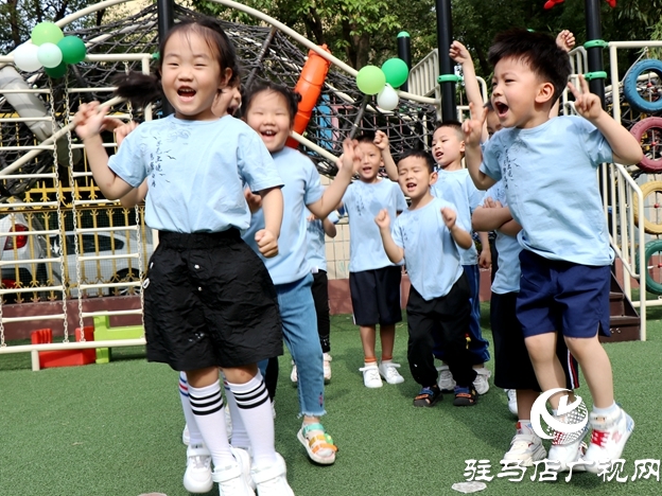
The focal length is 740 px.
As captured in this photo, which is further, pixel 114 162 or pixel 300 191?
pixel 300 191

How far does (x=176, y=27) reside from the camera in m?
2.56

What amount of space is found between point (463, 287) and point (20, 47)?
4.05 m

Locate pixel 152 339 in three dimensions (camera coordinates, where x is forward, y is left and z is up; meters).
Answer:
(2.57, 0.62, -0.32)

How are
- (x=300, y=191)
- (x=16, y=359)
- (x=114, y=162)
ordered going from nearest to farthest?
(x=114, y=162) → (x=300, y=191) → (x=16, y=359)

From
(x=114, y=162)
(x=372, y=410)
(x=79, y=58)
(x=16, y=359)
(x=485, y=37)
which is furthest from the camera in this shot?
(x=485, y=37)

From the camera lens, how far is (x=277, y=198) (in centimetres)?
260

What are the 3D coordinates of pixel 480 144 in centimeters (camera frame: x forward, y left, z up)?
(298, -60, 41)

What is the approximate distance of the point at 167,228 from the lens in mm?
2541

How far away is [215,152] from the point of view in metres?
2.51

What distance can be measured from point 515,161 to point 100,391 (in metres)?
3.48

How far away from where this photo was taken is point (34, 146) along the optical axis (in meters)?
6.33

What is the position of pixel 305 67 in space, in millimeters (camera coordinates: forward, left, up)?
(7016, 245, 1704)

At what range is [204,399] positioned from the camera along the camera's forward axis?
100 inches

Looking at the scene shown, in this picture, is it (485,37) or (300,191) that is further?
(485,37)

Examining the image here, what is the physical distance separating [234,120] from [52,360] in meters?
4.59

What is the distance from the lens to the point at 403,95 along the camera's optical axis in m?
7.22

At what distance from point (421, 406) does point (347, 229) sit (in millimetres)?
6414

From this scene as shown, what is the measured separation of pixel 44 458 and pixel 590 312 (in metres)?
2.49

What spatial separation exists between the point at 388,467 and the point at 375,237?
2247 mm

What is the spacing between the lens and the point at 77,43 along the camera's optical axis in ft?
19.5

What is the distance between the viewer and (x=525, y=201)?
2.77 m

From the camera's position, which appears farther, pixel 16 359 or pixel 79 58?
pixel 16 359
